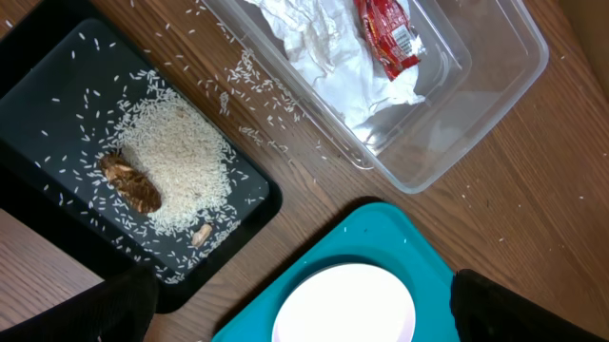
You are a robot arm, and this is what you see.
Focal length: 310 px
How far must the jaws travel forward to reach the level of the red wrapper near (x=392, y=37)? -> about 27.2cm
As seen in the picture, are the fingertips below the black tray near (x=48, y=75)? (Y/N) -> Y
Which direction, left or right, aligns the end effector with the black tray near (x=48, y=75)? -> left
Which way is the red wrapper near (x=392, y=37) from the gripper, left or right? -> right
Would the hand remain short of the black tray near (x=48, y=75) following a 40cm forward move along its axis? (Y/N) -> N
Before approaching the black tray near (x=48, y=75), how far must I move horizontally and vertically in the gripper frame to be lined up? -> left by 23.8cm; up by 2.9cm
